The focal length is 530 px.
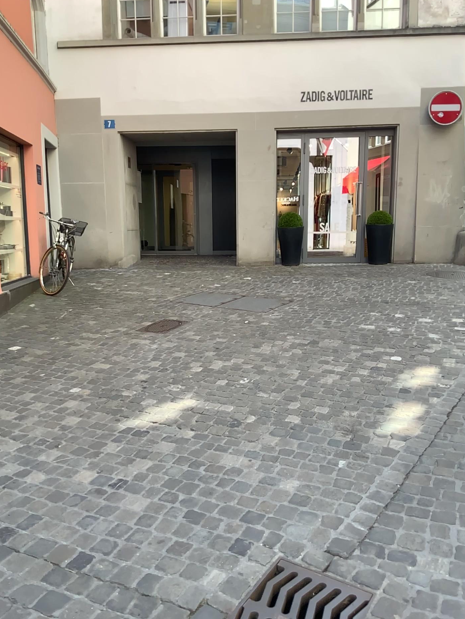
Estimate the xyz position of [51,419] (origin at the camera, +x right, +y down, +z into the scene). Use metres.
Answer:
(-1.13, 0.69, 3.34)

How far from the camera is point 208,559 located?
6.69 feet

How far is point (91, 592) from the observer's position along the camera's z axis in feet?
6.20

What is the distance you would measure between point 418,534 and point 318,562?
1.44 feet

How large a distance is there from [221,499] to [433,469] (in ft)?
3.45

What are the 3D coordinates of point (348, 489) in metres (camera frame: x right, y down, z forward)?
(0.54, 0.83, 2.46)

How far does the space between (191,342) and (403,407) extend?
2144 millimetres

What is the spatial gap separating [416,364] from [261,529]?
2371mm

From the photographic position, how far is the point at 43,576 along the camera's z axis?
6.47 ft

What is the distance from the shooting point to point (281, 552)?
2073mm

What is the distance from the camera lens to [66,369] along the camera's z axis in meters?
4.28

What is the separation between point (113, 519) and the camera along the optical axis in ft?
7.54

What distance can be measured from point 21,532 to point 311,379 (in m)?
2.24

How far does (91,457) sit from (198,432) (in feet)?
2.02

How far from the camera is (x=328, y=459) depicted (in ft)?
8.97

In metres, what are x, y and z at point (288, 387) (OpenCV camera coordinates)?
(0.40, 0.55, 3.75)

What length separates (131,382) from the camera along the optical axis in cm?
396

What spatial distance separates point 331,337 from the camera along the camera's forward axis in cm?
486
